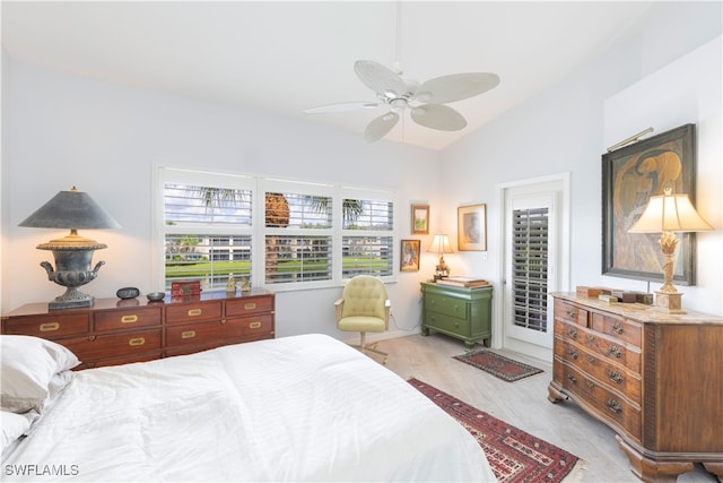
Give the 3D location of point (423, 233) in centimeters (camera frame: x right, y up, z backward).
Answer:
(93, 12, -489)

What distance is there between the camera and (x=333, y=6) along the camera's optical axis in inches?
92.0

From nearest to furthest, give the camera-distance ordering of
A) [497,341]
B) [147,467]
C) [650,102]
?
[147,467] → [650,102] → [497,341]

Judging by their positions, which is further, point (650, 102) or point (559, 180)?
point (559, 180)

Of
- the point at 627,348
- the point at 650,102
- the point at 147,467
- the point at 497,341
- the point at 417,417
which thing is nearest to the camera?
the point at 147,467

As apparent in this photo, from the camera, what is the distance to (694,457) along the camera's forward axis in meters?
1.87

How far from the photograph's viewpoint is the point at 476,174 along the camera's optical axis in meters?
4.55

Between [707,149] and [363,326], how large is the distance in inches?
124

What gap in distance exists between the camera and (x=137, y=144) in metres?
3.05

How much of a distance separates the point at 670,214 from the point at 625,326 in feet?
2.48

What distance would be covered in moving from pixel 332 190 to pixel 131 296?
2409 millimetres

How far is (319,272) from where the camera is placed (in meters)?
4.10

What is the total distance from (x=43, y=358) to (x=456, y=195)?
181 inches

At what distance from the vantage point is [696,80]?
7.36 feet

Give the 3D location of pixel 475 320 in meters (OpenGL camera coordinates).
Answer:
(1.43, -1.00, -4.09)

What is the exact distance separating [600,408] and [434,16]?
10.3ft

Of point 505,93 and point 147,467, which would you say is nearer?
point 147,467

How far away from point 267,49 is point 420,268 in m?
3.41

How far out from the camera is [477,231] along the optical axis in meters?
4.47

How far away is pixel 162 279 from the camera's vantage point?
3.17m

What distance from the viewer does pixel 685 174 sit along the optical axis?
2.23 meters

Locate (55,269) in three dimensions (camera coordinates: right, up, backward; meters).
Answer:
(-2.38, -0.22, -2.53)

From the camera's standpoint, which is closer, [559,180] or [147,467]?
[147,467]
